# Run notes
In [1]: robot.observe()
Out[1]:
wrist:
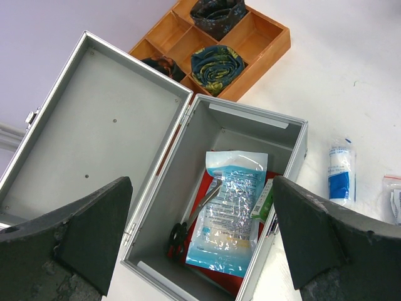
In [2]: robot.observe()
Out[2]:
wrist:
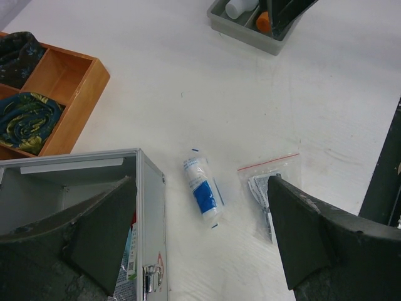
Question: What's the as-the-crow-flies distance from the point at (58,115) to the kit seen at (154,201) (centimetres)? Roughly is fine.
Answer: about 19 cm

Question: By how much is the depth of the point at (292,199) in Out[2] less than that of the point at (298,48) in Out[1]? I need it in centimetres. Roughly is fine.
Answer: 34 cm

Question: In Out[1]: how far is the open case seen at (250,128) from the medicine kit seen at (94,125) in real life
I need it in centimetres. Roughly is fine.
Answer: about 23 cm

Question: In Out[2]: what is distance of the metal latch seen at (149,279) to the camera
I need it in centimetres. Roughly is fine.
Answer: about 21 cm

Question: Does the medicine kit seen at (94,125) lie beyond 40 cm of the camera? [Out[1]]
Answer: no

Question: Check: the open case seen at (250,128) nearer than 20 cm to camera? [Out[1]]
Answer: no

